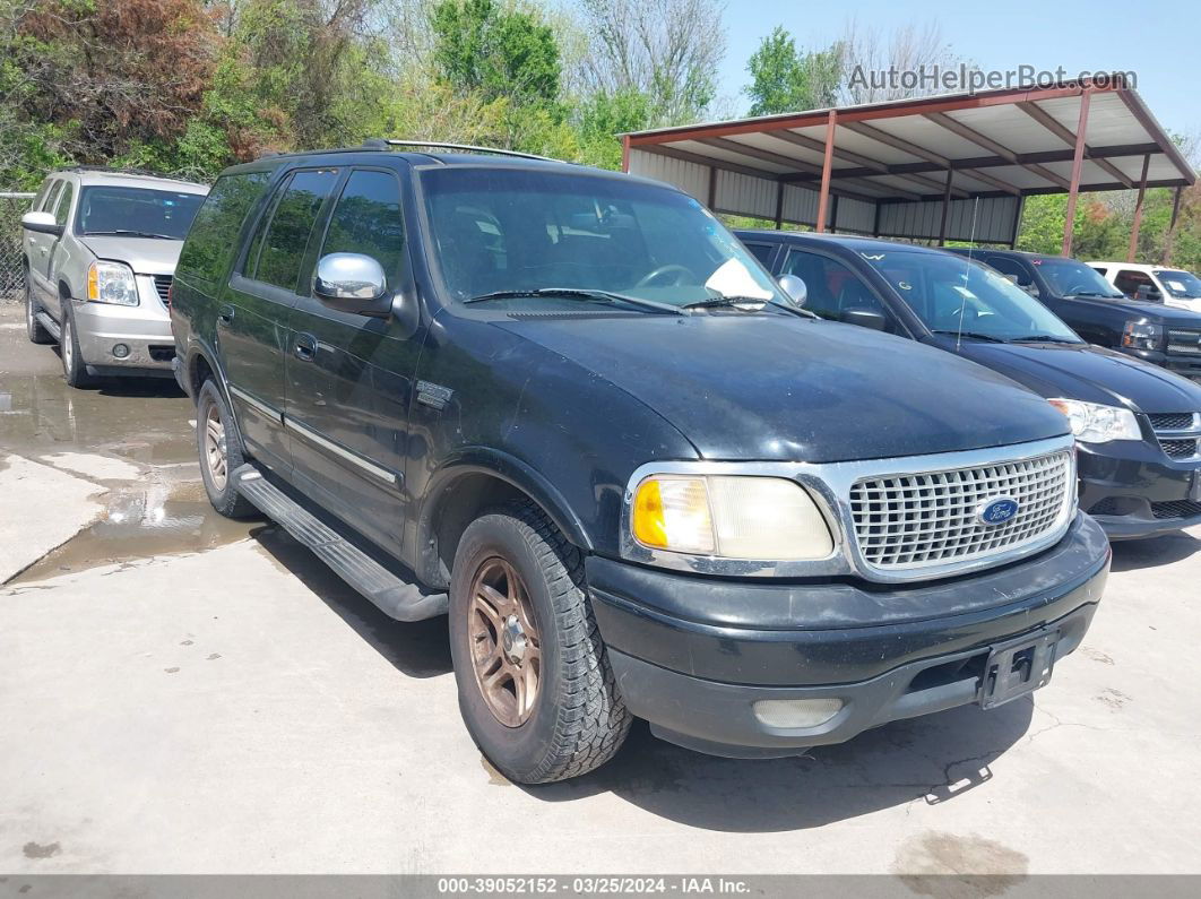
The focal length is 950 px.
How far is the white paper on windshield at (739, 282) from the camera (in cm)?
403.1
